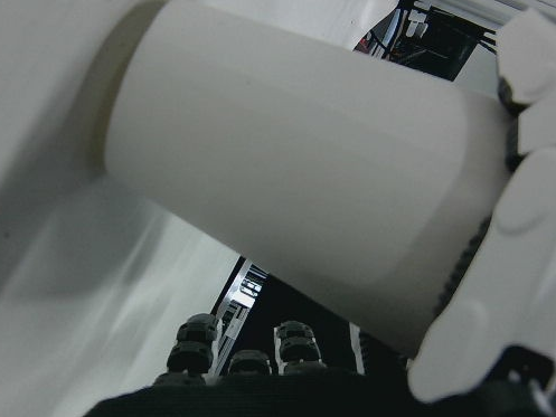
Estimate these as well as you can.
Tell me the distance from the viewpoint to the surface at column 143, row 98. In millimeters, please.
126 mm

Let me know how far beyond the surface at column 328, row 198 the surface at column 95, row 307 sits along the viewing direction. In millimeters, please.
83 mm

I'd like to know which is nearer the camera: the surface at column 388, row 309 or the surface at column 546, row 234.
the surface at column 546, row 234

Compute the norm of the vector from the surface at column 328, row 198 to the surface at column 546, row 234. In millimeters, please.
41 mm

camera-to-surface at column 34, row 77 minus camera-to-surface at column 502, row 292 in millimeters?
25 mm

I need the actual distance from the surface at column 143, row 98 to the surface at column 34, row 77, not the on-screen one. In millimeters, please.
28 mm

